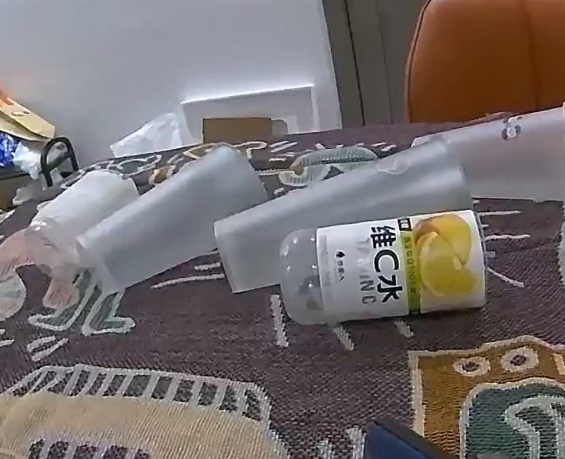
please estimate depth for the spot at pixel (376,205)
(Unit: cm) Close to 43 centimeters.
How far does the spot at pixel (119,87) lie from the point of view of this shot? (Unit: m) That's 2.02 meters.
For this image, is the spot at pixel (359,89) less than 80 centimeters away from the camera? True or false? False.
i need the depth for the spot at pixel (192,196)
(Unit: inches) Maybe 19 inches.
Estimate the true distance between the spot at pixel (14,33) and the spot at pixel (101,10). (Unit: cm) About 37 centimeters, straight-line.
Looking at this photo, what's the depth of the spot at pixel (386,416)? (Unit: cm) Depth: 30 centimeters.
